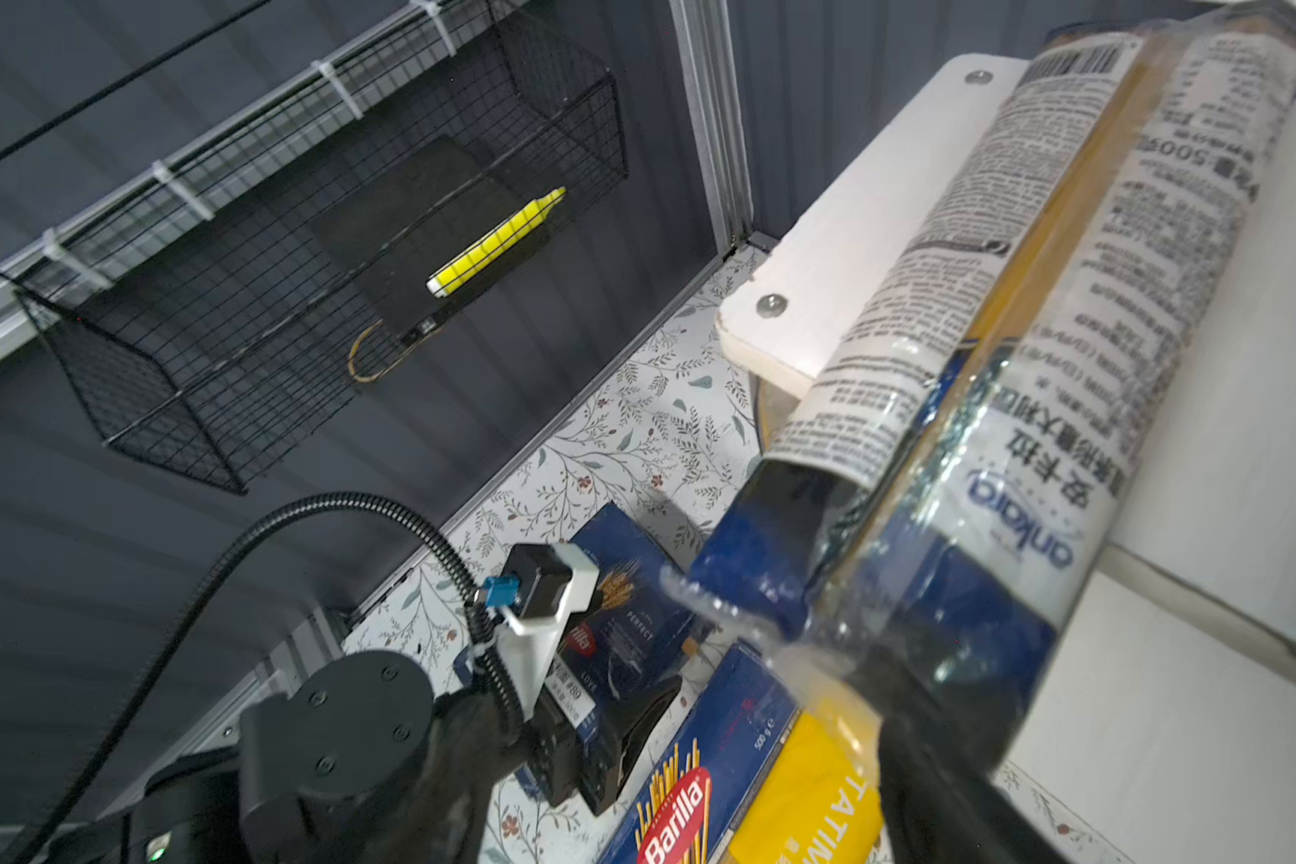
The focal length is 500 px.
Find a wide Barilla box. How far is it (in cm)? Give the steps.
Position in the image: (655, 858)
Edges: (655, 767), (737, 815)
Size in the image = sqrt((737 - 655)^2 + (815 - 767)^2) = 95 px
Physical size ≈ 7.1 cm
Depth = focal length * physical size / size in the image = 500 * 7.1 / 95 = 37.4 cm
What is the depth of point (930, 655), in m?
0.108
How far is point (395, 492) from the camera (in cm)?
59.9
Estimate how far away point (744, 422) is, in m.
0.590
